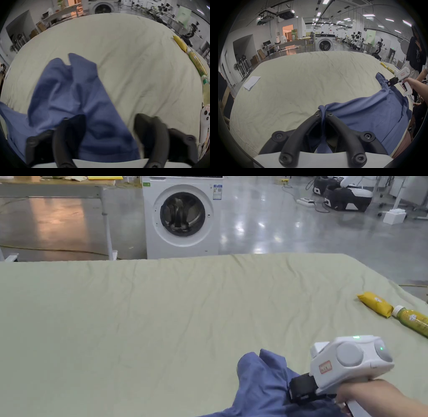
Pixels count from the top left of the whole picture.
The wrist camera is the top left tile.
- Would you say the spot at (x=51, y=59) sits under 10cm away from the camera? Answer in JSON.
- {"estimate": false}
